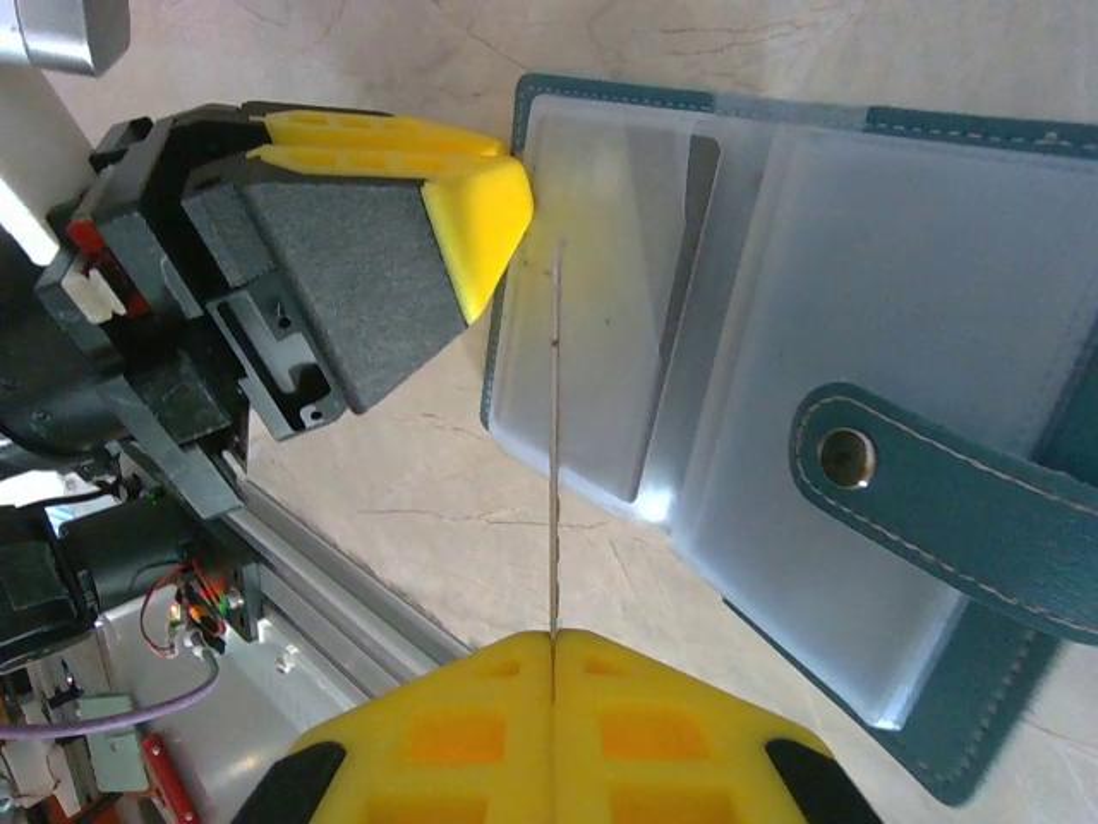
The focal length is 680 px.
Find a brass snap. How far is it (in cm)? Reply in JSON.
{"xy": [848, 454], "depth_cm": 12.0}
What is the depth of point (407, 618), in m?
0.30
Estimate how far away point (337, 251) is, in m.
0.14
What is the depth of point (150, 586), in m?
0.42
